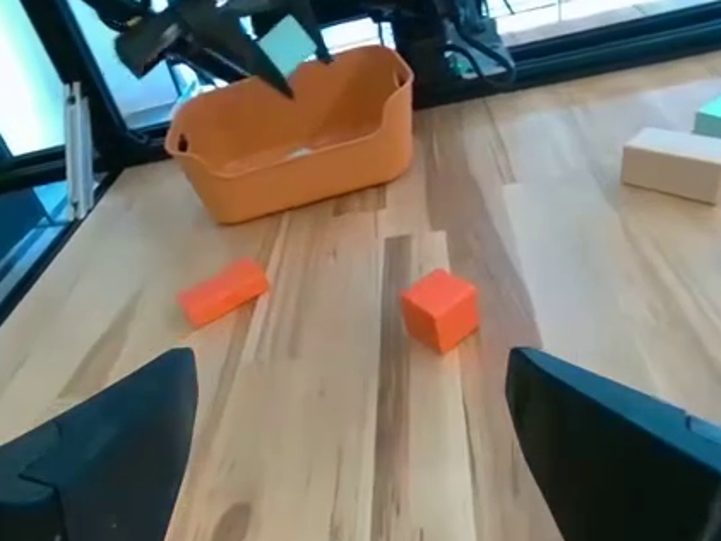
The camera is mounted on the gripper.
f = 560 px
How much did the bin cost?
Can't tell from the photo.
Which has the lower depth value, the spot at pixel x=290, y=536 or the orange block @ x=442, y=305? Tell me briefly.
The spot at pixel x=290, y=536, by the look of it.
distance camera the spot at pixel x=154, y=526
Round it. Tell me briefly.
Around 8 centimetres.
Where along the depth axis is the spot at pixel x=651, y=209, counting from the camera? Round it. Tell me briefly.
Roughly 38 centimetres.
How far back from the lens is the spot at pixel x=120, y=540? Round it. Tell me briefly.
Estimated at 7 centimetres.
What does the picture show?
A wooden table with several coloured blocks and an orange bin, with dark gripper fingers in the foreground and another gripper holding a teal block over the bin.
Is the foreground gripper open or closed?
Open.
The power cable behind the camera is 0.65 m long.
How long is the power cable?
0.65 m
